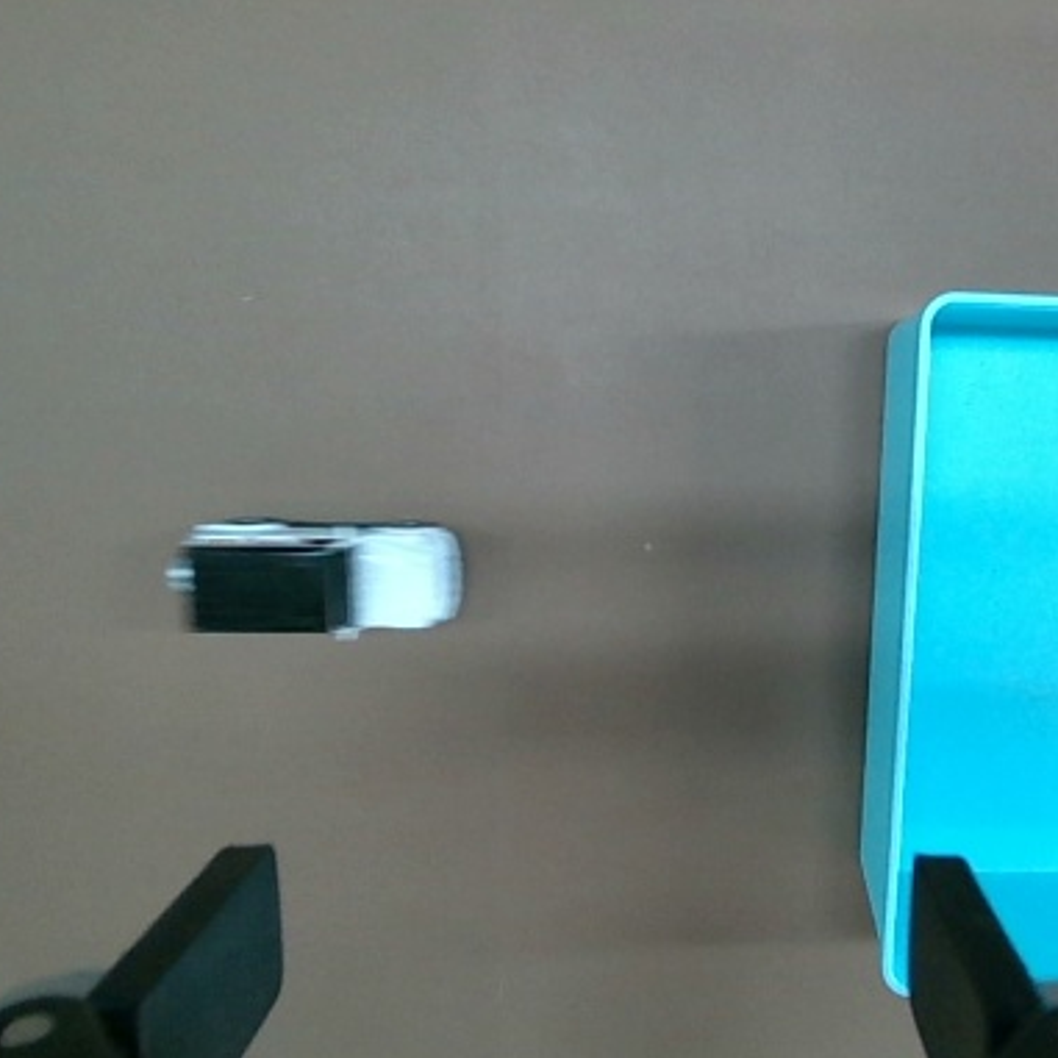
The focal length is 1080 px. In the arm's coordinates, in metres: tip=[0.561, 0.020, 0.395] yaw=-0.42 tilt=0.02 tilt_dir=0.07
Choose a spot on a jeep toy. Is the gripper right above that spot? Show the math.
Jeep toy: at (320, 578)
Going straight down, the gripper lands at: (632, 524)
Gap right in the picture ≈ -0.132 m
Gap up in the picture ≈ -0.008 m
Picture right, in the arm's axes = (cos(yaw), sin(yaw)) = (cos(-0.42), sin(-0.42)) = (0.913, -0.408)
Picture up, in the arm's axes = (-sin(yaw), cos(yaw)) = (0.408, 0.913)
Move = gap right * picture right + gap up * picture up = -0.132 * (0.913, -0.408) + (-0.008) * (0.408, 0.913) = (-0.124, 0.047) m
Target = tip + move = (0.561, 0.020) + (-0.124, 0.047) = (0.437, 0.067) m
Length of the move = sqrt((-0.124)^2 + 0.047^2) = 0.133 m
Lined up (within 0.02 m)? 0.133 >= 0.02, so no
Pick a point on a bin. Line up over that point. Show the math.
Bin: at (892, 626)
Going straight down, the gripper lands at: (632, 524)
Gap right in the picture ≈ 0.120 m
Gap up in the picture ≈ -0.039 m
Picture right, in the arm's axes = (cos(yaw), sin(yaw)) = (cos(-0.42), sin(-0.42)) = (0.913, -0.408)
Picture up, in the arm's axes = (-sin(yaw), cos(yaw)) = (0.408, 0.913)
Move = gap right * picture right + gap up * picture up = 0.120 * (0.913, -0.408) + (-0.039) * (0.408, 0.913) = (0.094, -0.085) m
Target = tip + move = (0.561, 0.020) + (0.094, -0.085) = (0.655, -0.065) m
Length of the move = sqrt(0.094^2 + (-0.085)^2) = 0.127 m
Already lined up (within 0.02 m)? 0.127 >= 0.02, so no
